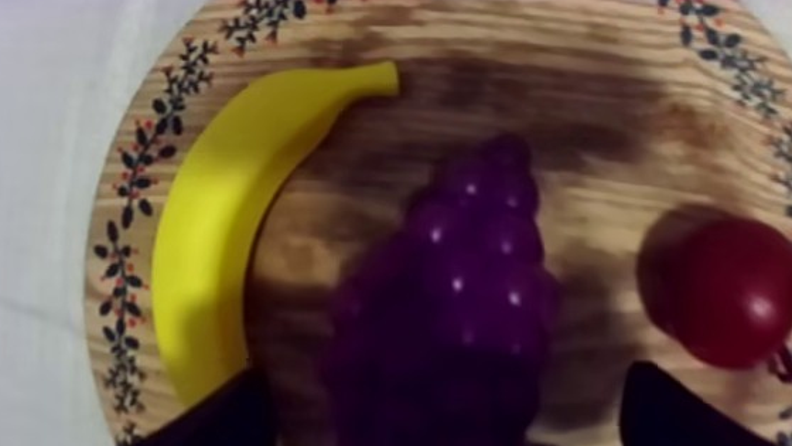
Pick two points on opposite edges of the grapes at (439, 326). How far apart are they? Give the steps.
Physical size ≈ 6.1 cm
Endpoints: (333, 308), (548, 345)
Size in pixels = √((548 - 333)² + (345 - 308)²) = 218 px
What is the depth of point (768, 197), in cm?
17.3
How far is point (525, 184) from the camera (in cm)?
15.7
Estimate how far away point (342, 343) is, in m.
0.148
